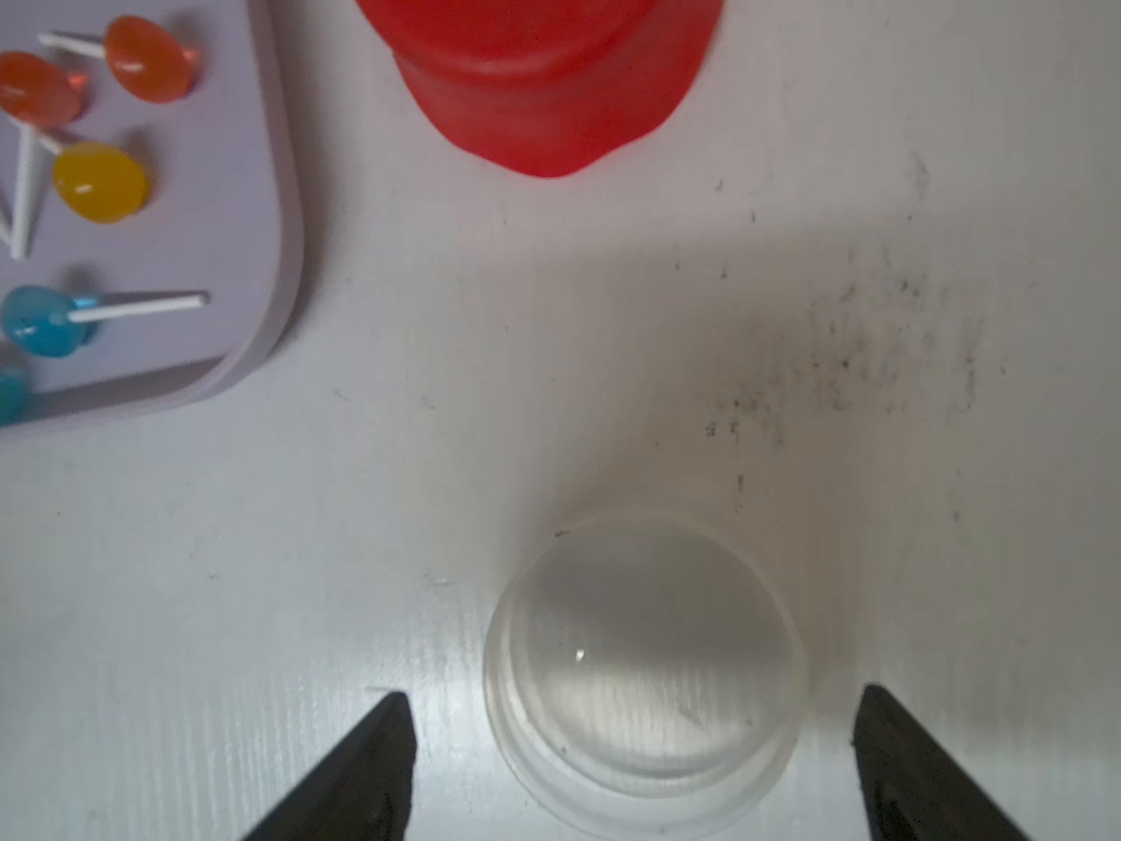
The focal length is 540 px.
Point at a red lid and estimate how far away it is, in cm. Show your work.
Position in the image: (493, 13)
Opposite edges: (366, 13), (647, 13)
Apparent size = 647 - 366 = 281 px
Real size ~ 4.9 cm
Depth = focal length * real size / apparent size = 540 * 4.9 / 281 = 9.4 cm
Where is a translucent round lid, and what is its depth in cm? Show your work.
Position in the image: (644, 653)
Opposite edges: (522, 575), (766, 790)
Apparent size = sqrt((766 - 522)**2 + (790 - 575)**2) = 325 px
Real size ~ 7.0 cm
Depth = focal length * real size / apparent size = 540 * 7.0 / 325 = 11.6 cm
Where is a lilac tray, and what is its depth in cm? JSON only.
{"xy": [213, 235], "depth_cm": 12.7}
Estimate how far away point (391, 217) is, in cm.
12.3
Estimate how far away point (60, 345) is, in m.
0.124
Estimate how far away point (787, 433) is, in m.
0.117
